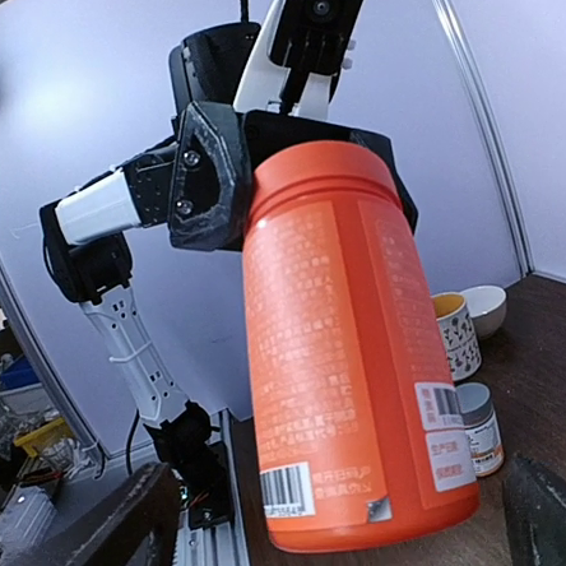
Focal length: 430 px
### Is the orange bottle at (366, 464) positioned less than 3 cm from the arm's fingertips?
yes

